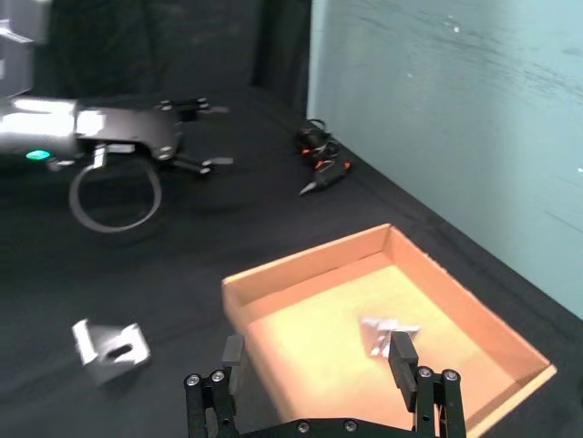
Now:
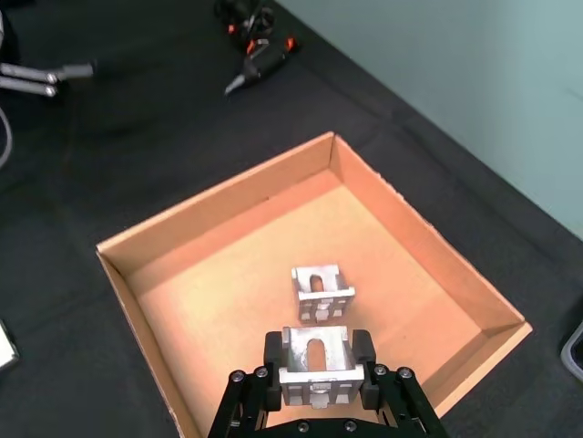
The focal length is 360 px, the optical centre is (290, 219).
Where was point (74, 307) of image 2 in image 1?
[192, 327]
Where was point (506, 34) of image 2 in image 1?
[505, 176]
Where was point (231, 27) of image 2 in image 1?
[306, 151]
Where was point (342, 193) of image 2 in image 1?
[393, 271]
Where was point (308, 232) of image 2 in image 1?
[369, 295]
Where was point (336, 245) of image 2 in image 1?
[392, 306]
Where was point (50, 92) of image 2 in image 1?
[205, 170]
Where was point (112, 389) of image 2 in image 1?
hidden
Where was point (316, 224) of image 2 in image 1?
[375, 290]
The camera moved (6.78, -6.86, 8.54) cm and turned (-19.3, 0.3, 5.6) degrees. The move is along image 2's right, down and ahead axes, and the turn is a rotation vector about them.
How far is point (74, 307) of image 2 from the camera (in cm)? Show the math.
In image 1: (192, 327)
Lens distortion: small
Corrected for the turn = (192, 327) rotated by (19.3, -0.3, -5.6) degrees = (199, 212)
Parallax in x = 199 - 74 = 125 px
Pixels from centre = 199 - 290 = -91 px
Depth = (focal length × move right - pixels from centre × move ahead) / parallax = (360 × 6.78 - (-91) × 8.54) / 125 = (2440.8 - (-777.14)) / 125 = 3217.94 / 125 = 25.7 cm
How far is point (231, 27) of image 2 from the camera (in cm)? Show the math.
In image 1: (306, 151)
Lens distortion: small
Corrected for the turn = (306, 151) rotated by (19.3, -0.3, -5.6) degrees = (292, 10)
Parallax in x = 292 - 231 = 61 px
Pixels from centre = 292 - 290 = 2 px
Depth = (focal length × move right - pixels from centre × move ahead) / parallax = (360 × 6.78 - 2 × 8.54) / 61 = (2440.8 - 17.08) / 61 = 2423.72 / 61 = 39.7 cm
